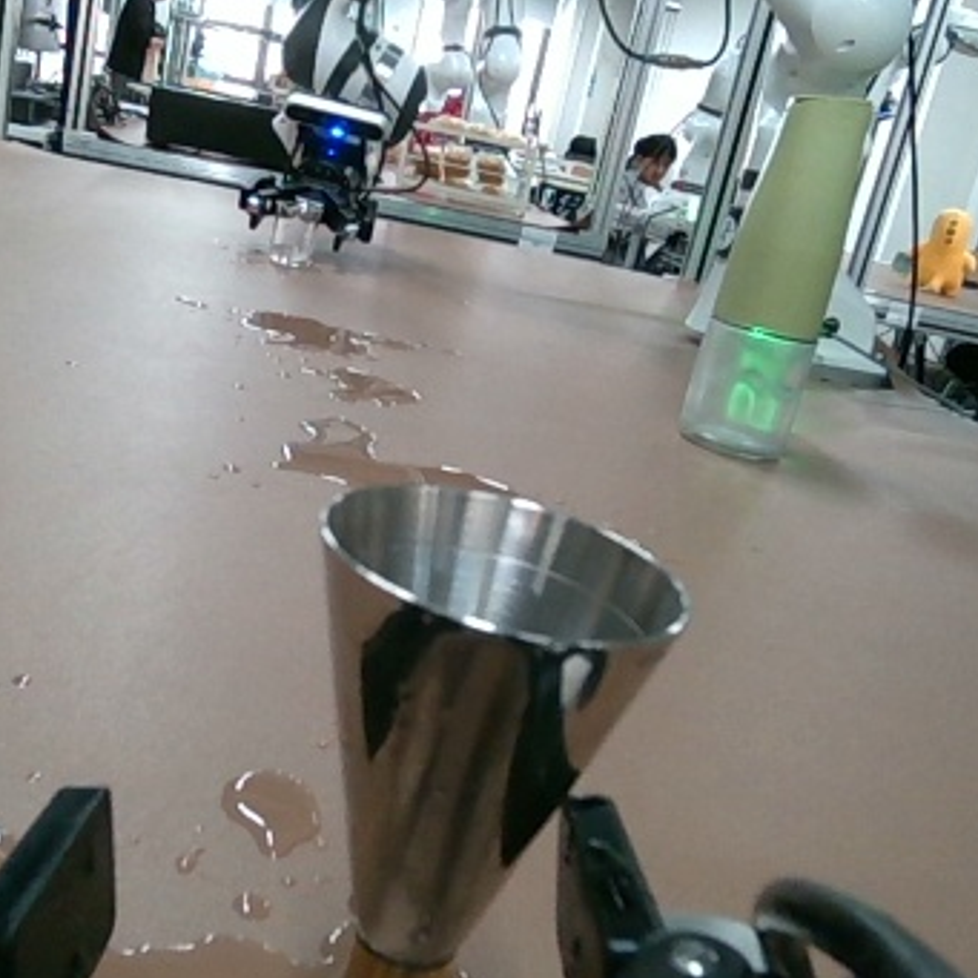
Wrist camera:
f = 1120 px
distance from camera to the silver jigger @ x=463, y=752? Tell me briefly. -> About 13 centimeters.
What vertical jog, in the gripper's own frame, puts the fingertips in line with the silver jigger @ x=463, y=752? Tell me briefly. -> A correction of 3 centimeters up.
